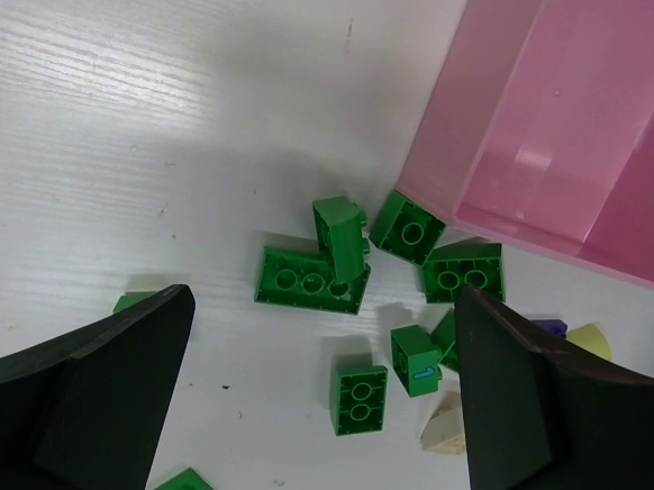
Estimate how far from the lens the spot at pixel (415, 228) is.
Options: 25.0 cm | 49.3 cm | 97.1 cm | 191.4 cm
=> 25.0 cm
I'd like the distance from the camera to the spot at pixel (88, 402).
Options: 9.0 cm | 36.3 cm | 18.1 cm | 4.5 cm
=> 9.0 cm
What depth does the camera see the spot at pixel (234, 98) at?
Options: 31.6 cm | 22.4 cm
=> 22.4 cm
From this vantage point, how far off is the spot at pixel (310, 295)?
Options: 103.5 cm | 26.0 cm | 51.9 cm
=> 26.0 cm
